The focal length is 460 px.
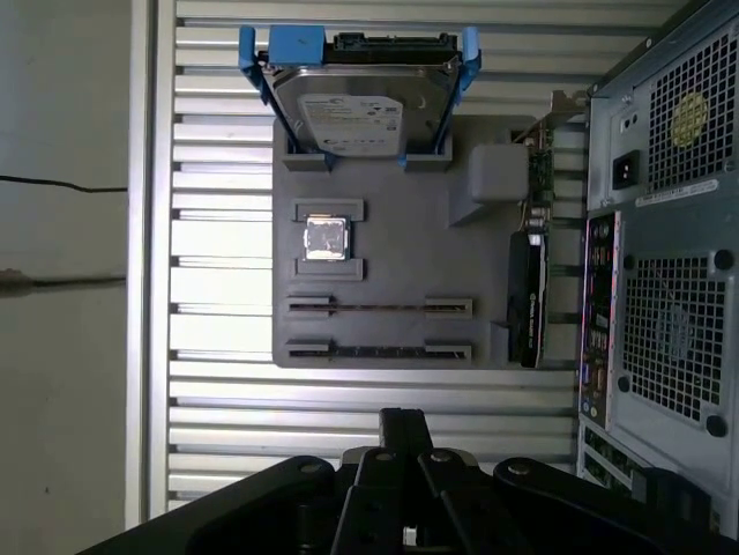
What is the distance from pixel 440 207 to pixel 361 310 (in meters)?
0.10

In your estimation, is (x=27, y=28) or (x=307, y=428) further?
(x=27, y=28)

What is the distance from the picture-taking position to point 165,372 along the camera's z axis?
0.38 meters

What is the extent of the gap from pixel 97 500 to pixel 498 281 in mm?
1297

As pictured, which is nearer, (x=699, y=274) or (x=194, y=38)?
(x=699, y=274)

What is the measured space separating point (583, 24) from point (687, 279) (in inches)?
9.61

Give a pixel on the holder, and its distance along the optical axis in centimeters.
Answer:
(404, 267), 36.9 centimeters

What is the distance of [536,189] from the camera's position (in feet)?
1.00

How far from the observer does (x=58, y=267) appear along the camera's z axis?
47.81 inches

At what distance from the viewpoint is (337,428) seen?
381mm

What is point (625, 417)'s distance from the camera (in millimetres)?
301

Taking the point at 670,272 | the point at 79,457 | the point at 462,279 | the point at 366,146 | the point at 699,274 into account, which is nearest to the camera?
the point at 699,274

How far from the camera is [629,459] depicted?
295mm

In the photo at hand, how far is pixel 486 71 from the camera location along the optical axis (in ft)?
1.23

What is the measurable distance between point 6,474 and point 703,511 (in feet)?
5.06

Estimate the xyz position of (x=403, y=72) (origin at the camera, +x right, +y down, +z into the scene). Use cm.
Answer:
(1.7, -10.4, 22.6)

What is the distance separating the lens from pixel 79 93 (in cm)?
121.0

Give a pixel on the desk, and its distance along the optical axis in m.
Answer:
[219, 405], 0.383 m

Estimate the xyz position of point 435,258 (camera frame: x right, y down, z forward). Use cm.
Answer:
(5.3, -1.9, 36.9)

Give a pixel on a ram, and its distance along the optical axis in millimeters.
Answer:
(378, 306), 368 millimeters
